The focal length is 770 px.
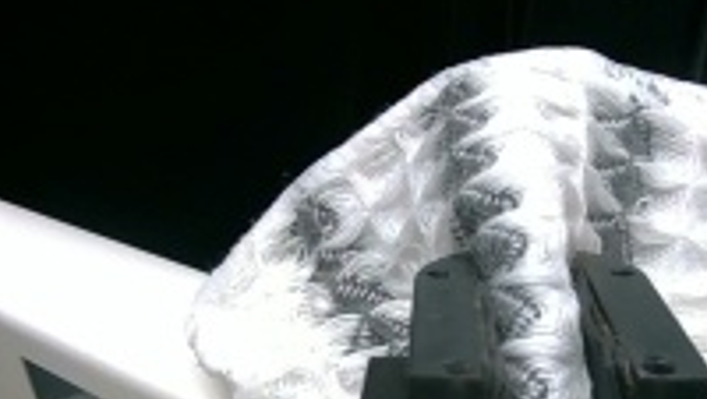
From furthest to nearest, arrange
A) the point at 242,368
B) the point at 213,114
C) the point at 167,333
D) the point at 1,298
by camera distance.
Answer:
the point at 213,114
the point at 1,298
the point at 167,333
the point at 242,368

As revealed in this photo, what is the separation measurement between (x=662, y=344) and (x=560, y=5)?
182.9 centimetres

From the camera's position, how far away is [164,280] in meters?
0.17

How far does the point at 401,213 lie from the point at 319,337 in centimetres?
2.5

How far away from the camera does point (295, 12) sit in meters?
1.59

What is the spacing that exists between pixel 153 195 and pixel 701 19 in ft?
4.75

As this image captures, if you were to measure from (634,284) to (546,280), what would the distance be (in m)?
0.01

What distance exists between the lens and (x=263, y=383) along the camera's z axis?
0.366ft

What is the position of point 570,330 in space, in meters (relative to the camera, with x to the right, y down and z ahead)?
(0.026, 0.015, 0.088)

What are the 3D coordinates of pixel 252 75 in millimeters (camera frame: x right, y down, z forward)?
(-190, -237, 1555)

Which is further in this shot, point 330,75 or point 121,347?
point 330,75

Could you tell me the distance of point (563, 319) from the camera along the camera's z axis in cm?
8.8

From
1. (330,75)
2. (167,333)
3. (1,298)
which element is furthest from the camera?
(330,75)

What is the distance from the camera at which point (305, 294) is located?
5.00 inches

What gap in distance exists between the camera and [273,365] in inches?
4.52

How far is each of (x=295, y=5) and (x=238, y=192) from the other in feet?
1.28

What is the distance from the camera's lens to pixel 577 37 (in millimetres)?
1804

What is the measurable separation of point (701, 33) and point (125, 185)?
155.1cm

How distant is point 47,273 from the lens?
174 millimetres

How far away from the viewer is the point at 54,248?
0.18 meters

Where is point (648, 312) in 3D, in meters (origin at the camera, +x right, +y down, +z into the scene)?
(0.034, 0.013, 0.084)

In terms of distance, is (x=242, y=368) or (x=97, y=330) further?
(x=97, y=330)

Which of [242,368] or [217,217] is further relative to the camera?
[217,217]
